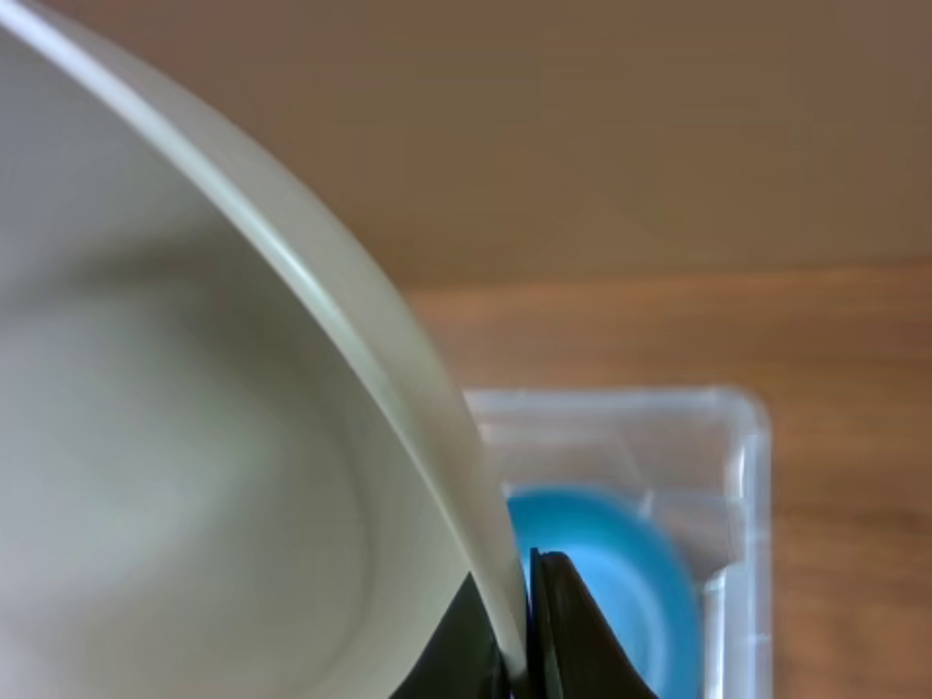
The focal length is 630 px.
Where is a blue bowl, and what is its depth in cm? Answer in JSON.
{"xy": [575, 523], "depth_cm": 45.0}
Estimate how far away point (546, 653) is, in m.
0.065
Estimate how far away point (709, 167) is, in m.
0.496
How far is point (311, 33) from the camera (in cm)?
45.6
